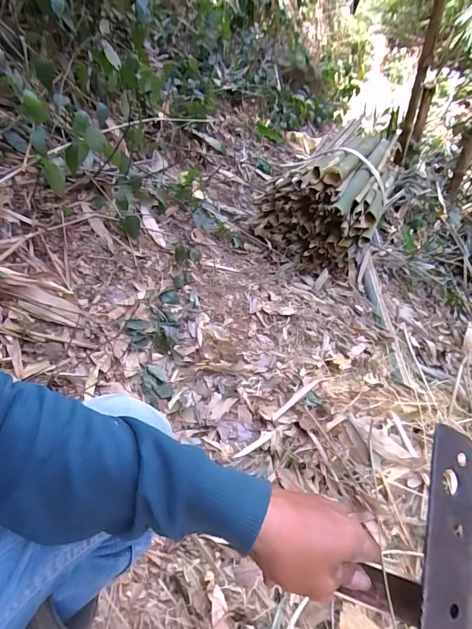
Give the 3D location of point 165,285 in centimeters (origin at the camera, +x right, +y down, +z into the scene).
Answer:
(-20.4, -8.5, 112.2)

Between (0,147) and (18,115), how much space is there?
11.7 cm

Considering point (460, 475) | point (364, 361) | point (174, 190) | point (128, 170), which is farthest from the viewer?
point (174, 190)

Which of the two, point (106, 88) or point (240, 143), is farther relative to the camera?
point (240, 143)

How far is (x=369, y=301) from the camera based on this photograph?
1.468 metres

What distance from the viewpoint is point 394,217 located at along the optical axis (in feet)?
7.387

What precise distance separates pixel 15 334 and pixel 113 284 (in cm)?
30.2

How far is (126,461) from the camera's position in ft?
0.926

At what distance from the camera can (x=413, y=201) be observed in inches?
86.98

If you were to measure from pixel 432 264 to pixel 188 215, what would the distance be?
56.38 inches

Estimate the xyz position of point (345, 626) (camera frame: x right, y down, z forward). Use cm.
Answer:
(16.9, 48.0, 59.8)

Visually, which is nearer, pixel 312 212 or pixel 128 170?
pixel 128 170

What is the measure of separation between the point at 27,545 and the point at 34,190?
99.6 centimetres

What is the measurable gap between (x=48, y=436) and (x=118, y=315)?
74.6 cm

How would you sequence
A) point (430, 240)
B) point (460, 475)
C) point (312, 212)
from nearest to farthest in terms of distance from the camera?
point (460, 475) < point (312, 212) < point (430, 240)

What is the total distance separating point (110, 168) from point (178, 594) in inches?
44.90

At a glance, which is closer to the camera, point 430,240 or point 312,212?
point 312,212

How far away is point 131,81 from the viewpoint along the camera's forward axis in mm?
1037

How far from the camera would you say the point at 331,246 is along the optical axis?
150.2 cm

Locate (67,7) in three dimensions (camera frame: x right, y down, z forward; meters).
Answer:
(-0.609, -1.112, 1.405)

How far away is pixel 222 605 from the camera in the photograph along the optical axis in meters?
0.580

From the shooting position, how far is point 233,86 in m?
2.344

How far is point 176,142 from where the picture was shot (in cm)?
174.7
